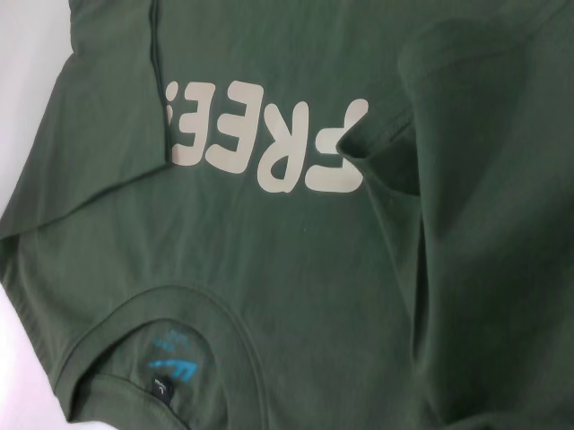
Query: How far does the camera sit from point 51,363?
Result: ~15.2 inches.
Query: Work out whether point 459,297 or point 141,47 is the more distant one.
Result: Point 141,47.
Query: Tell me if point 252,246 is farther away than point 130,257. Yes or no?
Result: No.
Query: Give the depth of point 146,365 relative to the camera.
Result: ~13.0 inches.
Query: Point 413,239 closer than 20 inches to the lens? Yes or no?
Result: Yes.
